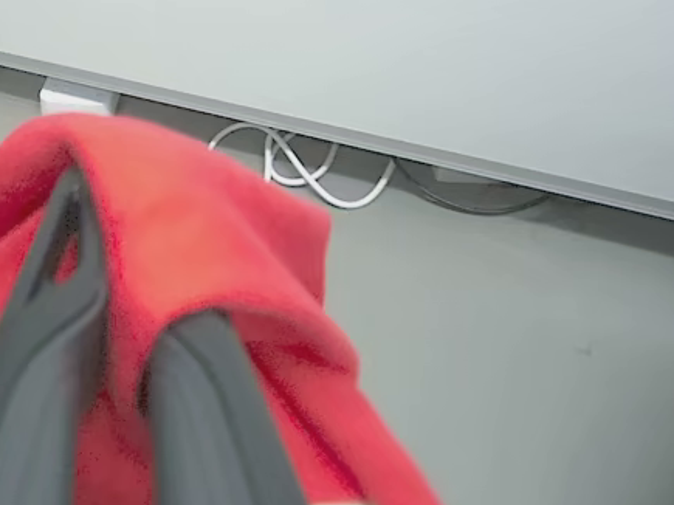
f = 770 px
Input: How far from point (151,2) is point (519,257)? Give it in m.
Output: approx. 0.439m
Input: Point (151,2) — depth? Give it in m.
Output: approx. 0.731m
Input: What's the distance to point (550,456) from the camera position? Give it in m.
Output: approx. 0.667m
